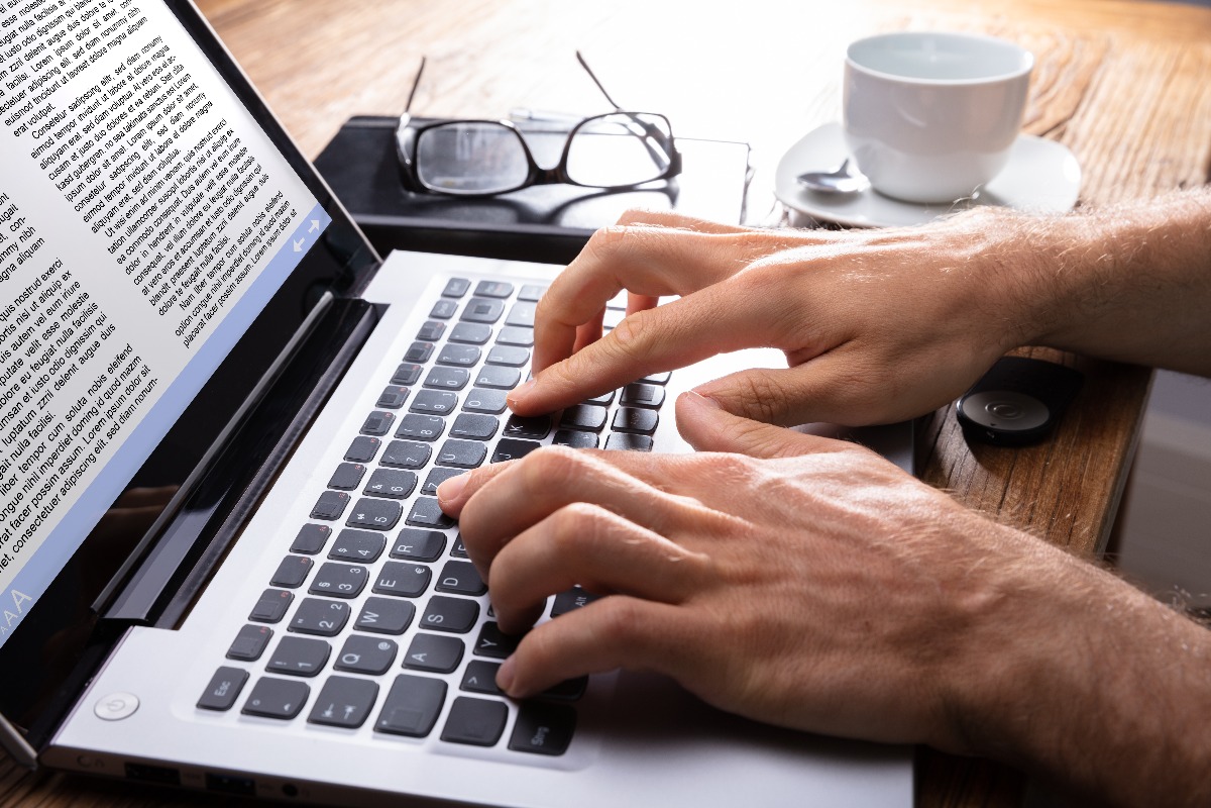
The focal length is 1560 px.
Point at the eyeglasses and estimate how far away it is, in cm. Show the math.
Pixel: (515, 160)
Edges: (399, 156), (679, 153)
Size in pixels = sqrt((679 - 399)**2 + (156 - 153)**2) = 280 px
Real size ~ 15.0 cm
Depth = focal length * real size / size in pixels = 1560 * 15.0 / 280 = 83.6 cm
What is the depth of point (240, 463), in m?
0.643
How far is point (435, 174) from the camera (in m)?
0.817
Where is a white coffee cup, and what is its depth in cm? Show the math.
Pixel: (933, 111)
Edges: (847, 138), (1028, 83)
Size in pixels = sqrt((1028 - 847)**2 + (138 - 83)**2) = 189 px
Real size ~ 9.5 cm
Depth = focal length * real size / size in pixels = 1560 * 9.5 / 189 = 78.4 cm
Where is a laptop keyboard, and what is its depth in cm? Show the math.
Pixel: (408, 558)
Edges: (339, 724), (539, 285)
Size in pixels = sqrt((539 - 339)**2 + (724 - 285)**2) = 482 px
Real size ~ 18.4 cm
Depth = focal length * real size / size in pixels = 1560 * 18.4 / 482 = 59.6 cm
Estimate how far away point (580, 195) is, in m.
0.802
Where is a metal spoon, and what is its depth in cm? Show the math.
Pixel: (835, 181)
Edges: (795, 180), (870, 181)
Size in pixels = sqrt((870 - 795)**2 + (181 - 180)**2) = 75 px
Real size ~ 3.9 cm
Depth = focal length * real size / size in pixels = 1560 * 3.9 / 75 = 81.1 cm
